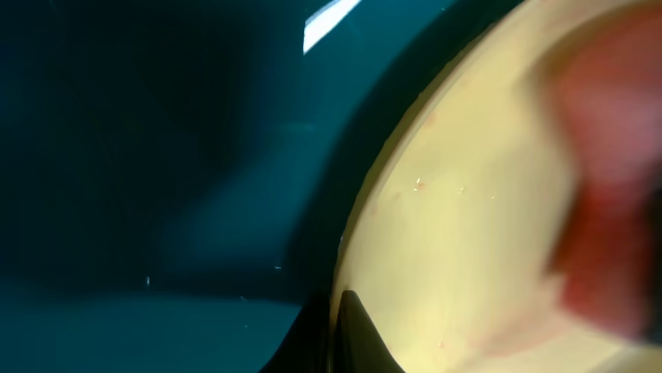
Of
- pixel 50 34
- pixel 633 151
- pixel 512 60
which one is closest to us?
pixel 50 34

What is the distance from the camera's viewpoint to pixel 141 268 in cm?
8.3

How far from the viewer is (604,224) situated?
11.7cm

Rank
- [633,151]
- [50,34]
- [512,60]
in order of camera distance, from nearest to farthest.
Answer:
[50,34]
[512,60]
[633,151]

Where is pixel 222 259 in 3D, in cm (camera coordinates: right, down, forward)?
(-2.9, 1.9, 8.8)

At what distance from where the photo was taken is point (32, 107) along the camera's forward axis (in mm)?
66

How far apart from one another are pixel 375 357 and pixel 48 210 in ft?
0.248

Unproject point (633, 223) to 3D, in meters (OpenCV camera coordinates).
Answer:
(0.110, 0.013, 0.121)

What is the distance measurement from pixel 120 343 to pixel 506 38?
0.423 ft

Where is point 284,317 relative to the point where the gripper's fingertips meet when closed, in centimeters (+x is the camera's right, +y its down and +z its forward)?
(-1.3, 0.5, 0.5)

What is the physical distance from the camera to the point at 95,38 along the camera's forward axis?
0.213 ft

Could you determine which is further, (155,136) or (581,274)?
(581,274)

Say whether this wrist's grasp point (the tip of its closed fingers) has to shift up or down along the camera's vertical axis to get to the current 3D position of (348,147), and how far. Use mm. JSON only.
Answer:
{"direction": "up", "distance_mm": 44}

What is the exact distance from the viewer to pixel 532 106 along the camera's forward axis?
9.5 cm

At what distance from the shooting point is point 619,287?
0.129m

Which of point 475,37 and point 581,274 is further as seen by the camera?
point 581,274

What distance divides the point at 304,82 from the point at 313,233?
0.039 meters

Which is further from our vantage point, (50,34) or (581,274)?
(581,274)

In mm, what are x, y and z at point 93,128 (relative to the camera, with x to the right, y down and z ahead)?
(-50, -12, 70)

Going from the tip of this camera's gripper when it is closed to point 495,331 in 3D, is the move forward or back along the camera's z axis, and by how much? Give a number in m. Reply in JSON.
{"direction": "forward", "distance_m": 0.023}

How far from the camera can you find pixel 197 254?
0.086m

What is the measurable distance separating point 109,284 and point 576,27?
0.452ft

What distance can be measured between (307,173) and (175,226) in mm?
35

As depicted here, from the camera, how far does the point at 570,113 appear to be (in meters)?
0.099

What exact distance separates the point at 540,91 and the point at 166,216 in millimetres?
105

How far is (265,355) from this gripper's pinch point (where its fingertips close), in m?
0.028

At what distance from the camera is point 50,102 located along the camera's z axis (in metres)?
0.066
